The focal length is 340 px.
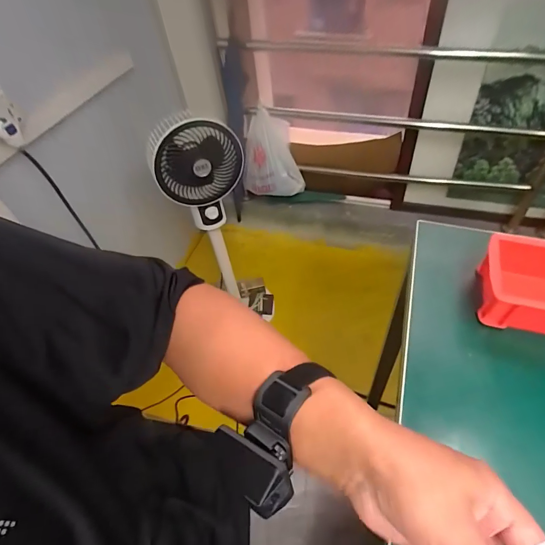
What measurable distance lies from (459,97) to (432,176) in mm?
285

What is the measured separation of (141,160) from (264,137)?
456mm

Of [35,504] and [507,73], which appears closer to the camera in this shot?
[35,504]

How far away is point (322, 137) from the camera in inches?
51.51

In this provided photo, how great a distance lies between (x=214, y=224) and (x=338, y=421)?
35.21 inches

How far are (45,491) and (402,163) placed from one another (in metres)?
1.342

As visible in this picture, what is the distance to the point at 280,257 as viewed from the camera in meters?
1.756

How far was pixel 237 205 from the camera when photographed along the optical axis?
5.407 feet

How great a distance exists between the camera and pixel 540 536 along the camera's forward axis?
187 mm

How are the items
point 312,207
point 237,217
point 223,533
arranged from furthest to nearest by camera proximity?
point 237,217 > point 312,207 > point 223,533

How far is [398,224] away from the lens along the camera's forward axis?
1484 millimetres

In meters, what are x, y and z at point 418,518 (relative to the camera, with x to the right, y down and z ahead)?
(0.082, 0.139, 0.182)

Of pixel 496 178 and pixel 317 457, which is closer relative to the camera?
pixel 317 457

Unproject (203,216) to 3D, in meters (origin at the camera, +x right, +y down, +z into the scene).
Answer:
(-0.194, -0.158, 1.021)

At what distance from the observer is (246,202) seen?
1619 millimetres

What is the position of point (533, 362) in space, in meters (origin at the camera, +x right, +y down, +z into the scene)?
(0.288, 0.099, 0.351)

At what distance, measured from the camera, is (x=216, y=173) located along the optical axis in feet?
3.097

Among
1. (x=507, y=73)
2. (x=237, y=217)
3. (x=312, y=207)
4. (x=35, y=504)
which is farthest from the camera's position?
(x=237, y=217)

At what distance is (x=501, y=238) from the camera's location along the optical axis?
1.218ft

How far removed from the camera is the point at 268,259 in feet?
5.831

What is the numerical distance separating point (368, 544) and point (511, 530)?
240 millimetres

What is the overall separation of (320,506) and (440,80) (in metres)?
1.135

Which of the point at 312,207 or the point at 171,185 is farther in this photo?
the point at 312,207
